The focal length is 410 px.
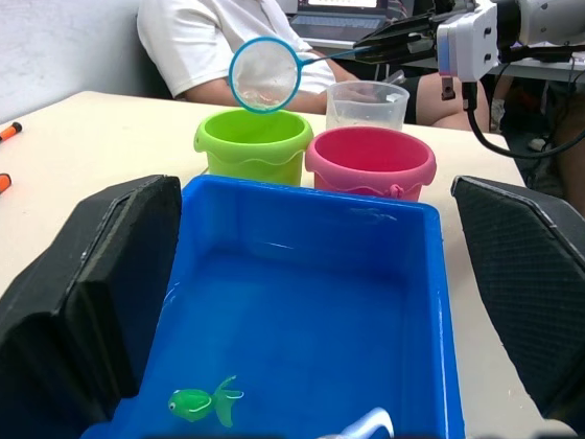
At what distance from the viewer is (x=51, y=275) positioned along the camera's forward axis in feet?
0.19

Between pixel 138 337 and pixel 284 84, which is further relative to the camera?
pixel 284 84

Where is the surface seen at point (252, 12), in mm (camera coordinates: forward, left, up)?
(989, 101, 514)

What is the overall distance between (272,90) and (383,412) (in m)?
0.31

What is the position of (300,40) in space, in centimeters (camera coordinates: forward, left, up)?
(110.1, -1.9, 49.2)

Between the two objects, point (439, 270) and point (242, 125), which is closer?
point (439, 270)

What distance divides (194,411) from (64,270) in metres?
0.18

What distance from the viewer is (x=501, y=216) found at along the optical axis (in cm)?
7.9

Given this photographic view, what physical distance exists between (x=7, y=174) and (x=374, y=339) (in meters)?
0.45

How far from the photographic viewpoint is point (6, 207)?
428 mm

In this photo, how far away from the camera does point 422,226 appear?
0.29 metres

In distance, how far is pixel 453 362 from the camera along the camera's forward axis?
0.633 ft

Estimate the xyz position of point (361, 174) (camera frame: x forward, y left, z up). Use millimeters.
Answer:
(320, -53, 36)

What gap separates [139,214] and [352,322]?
0.24 m

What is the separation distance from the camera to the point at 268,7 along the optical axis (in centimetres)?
103.4

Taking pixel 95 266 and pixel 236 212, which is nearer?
pixel 95 266

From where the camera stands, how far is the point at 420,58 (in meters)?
0.37

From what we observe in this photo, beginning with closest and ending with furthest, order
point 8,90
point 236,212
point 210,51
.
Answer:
point 236,212, point 8,90, point 210,51

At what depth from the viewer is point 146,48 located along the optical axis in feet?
2.76

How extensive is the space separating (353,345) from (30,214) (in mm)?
357

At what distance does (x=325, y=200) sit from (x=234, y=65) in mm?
183

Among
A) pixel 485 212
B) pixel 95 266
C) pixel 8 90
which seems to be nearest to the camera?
pixel 95 266

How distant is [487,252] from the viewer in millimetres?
85
